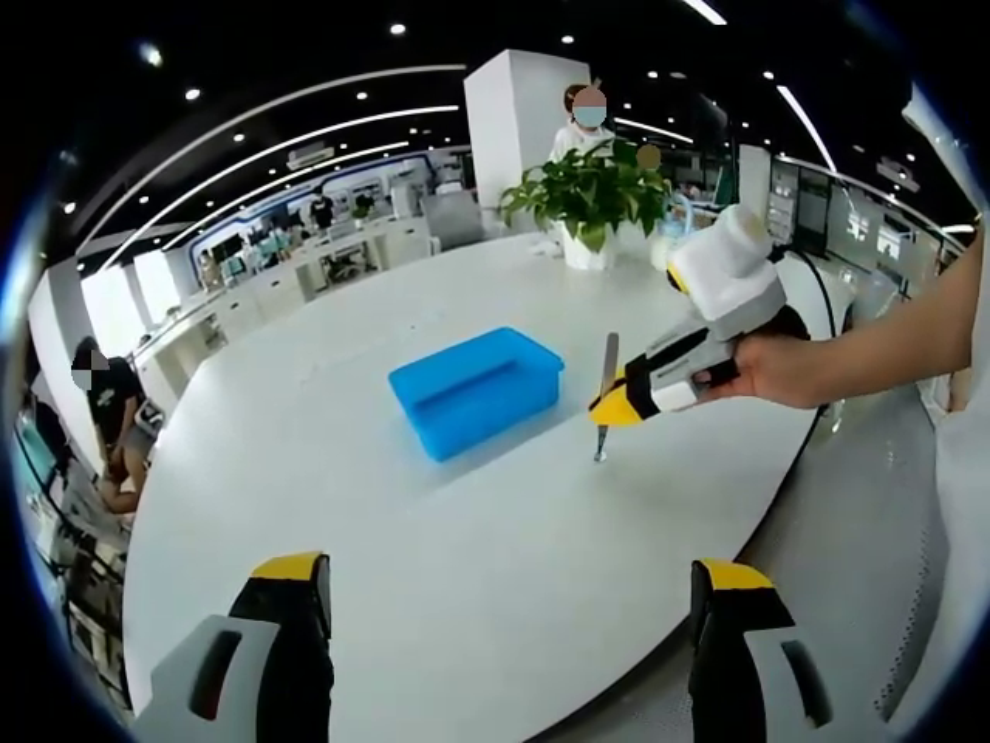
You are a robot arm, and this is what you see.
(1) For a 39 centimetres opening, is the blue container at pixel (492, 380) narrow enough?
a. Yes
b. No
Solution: a. Yes
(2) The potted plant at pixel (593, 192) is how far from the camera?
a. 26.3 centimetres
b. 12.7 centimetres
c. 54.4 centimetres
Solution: c. 54.4 centimetres
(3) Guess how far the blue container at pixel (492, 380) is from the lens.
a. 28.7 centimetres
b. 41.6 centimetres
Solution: b. 41.6 centimetres
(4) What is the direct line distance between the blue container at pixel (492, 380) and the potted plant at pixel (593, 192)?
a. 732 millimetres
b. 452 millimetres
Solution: b. 452 millimetres
